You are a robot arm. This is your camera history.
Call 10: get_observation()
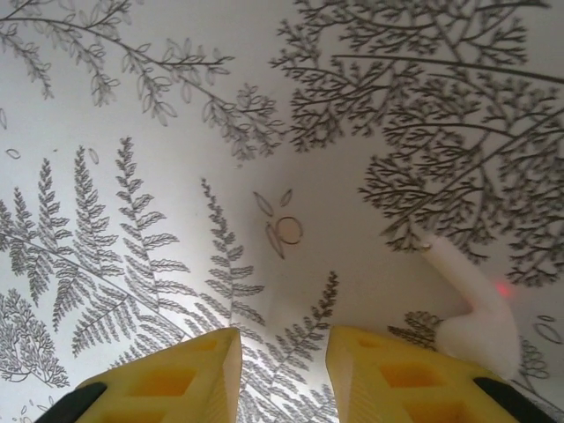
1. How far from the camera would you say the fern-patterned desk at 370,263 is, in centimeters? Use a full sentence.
Relative to the camera, the fern-patterned desk at 370,263 sits at a depth of 8.4 cm.
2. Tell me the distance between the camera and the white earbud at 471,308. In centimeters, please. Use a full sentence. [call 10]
The depth of the white earbud at 471,308 is 7.8 cm.
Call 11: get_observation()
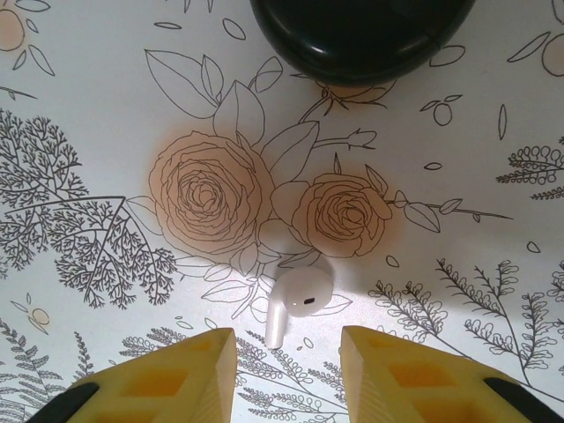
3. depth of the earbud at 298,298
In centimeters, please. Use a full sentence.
The earbud at 298,298 appears at a camera distance of 10.6 cm.
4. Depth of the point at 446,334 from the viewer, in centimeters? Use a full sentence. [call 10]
The estimated depth of the point at 446,334 from the camera is 8.1 cm.
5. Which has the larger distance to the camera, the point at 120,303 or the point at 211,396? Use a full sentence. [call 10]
Of the point at 120,303 and the point at 211,396, the more distant from the viewpoint is the point at 120,303.
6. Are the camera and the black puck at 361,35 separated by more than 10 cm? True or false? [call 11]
False.
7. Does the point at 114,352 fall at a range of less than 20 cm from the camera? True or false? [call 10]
True.
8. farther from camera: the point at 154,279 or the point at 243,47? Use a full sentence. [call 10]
Of the point at 154,279 and the point at 243,47, the one sitting further away is the point at 154,279.
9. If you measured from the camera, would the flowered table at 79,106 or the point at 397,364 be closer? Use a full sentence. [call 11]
Depth-wise, of the flowered table at 79,106 and the point at 397,364, the nearer is the point at 397,364.
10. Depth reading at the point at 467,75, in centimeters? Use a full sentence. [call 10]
From where the picture was taken, the point at 467,75 is about 6.8 cm away.
